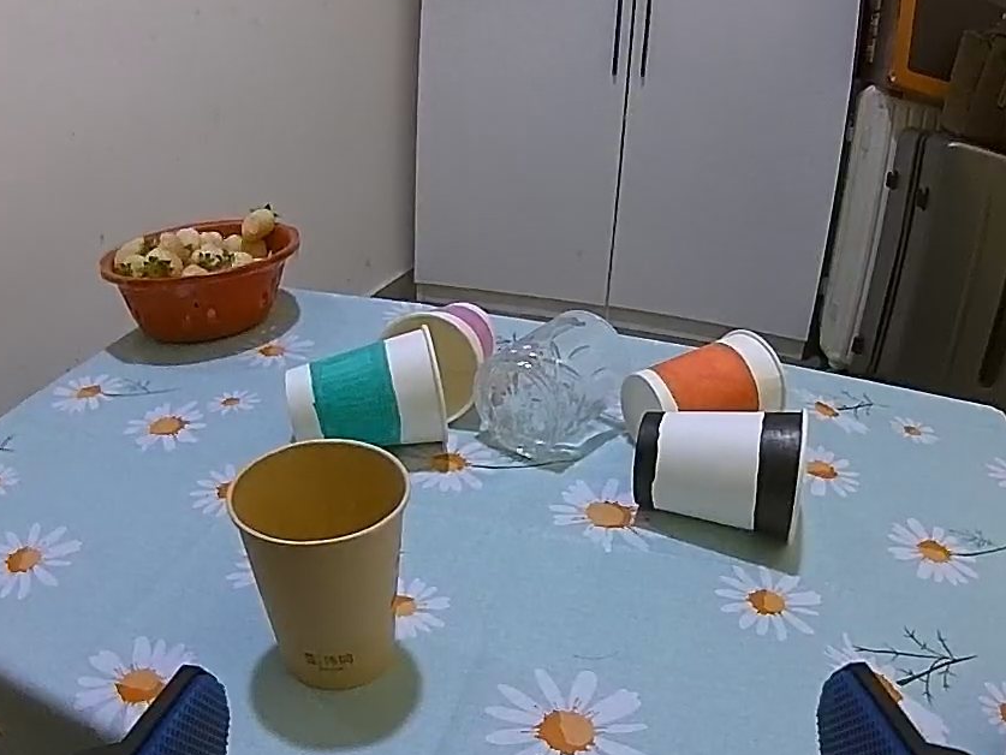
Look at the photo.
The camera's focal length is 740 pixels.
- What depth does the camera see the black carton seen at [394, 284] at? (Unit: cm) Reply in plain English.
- I can't see the black carton here.
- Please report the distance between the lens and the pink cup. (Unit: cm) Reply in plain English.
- The pink cup sits about 47.2 centimeters away.
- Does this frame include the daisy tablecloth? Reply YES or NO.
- YES
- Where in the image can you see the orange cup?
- [709, 378]
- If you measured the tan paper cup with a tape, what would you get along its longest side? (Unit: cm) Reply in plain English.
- Looks like 10.3 centimeters.
